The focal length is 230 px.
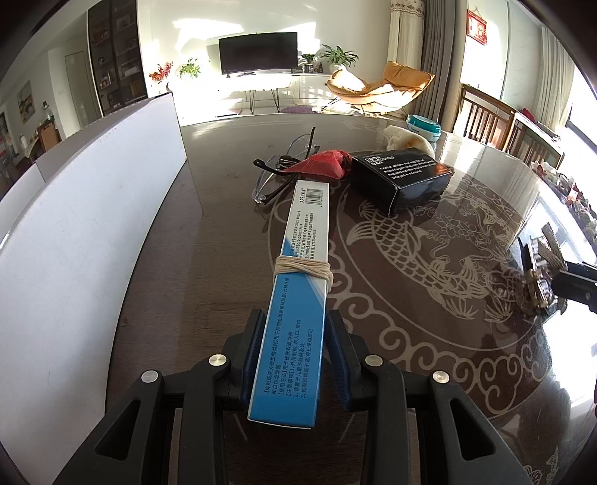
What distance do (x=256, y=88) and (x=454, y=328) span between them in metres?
2.693

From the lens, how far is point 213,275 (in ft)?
0.494

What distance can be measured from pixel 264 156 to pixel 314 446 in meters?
0.284

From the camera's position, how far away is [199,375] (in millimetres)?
67

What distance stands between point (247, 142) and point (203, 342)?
0.905ft

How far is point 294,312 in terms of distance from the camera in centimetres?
8.8

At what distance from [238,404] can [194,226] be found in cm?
15.7

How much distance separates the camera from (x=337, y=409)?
3.83 inches

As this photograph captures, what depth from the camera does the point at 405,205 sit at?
0.608 ft

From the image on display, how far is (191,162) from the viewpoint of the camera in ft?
0.867

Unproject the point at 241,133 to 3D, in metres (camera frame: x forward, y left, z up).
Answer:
(0.323, 0.081, 0.202)

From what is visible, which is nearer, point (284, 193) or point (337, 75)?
point (284, 193)

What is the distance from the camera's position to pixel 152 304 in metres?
0.135

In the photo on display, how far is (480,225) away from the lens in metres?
0.187

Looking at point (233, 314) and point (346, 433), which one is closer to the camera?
point (346, 433)

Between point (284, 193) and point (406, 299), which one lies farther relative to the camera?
point (284, 193)

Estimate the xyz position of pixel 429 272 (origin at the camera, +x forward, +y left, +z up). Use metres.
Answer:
(0.150, -0.103, -0.010)
